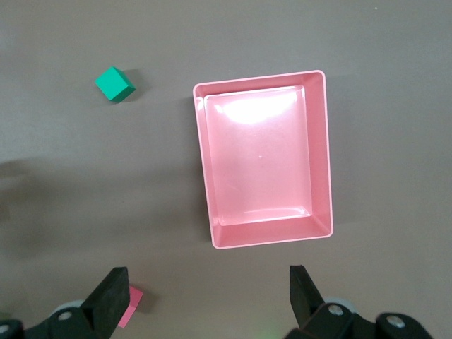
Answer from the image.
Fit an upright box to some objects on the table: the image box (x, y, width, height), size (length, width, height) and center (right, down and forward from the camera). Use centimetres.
- green cube: [95, 66, 41, 36]; [5.4, 5.3, 5.1]; [-22.4, -17.4, 56.5] cm
- pink plastic tray: [194, 71, 139, 178]; [32.5, 24.6, 8.3]; [7.7, -1.9, 57.2] cm

